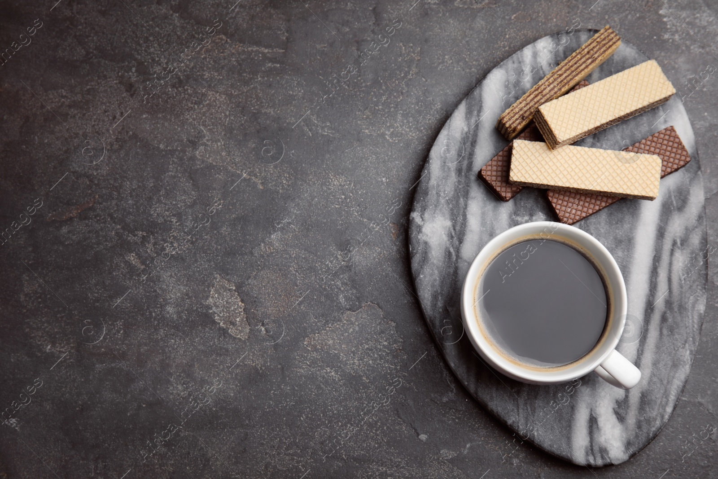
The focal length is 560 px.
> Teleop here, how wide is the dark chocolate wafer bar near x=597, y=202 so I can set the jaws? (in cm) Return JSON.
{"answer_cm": 2.8}
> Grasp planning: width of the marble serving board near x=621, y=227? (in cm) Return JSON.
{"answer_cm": 17.0}
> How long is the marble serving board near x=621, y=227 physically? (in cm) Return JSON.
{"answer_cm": 24.0}
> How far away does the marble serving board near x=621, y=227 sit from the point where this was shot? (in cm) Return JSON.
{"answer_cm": 32.7}
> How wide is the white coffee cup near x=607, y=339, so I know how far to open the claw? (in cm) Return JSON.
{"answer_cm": 8.5}
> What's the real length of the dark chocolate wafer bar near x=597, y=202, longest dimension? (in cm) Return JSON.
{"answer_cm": 8.3}
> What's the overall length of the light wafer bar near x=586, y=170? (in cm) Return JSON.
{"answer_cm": 8.5}
